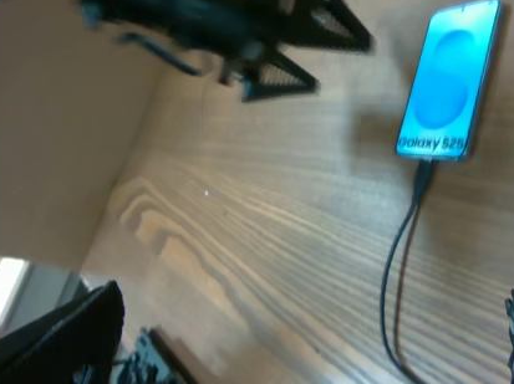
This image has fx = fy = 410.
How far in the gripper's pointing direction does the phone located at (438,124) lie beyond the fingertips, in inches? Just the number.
9.7

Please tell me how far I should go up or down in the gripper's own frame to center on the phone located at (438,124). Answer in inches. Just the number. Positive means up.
-1.7

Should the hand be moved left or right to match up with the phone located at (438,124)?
right

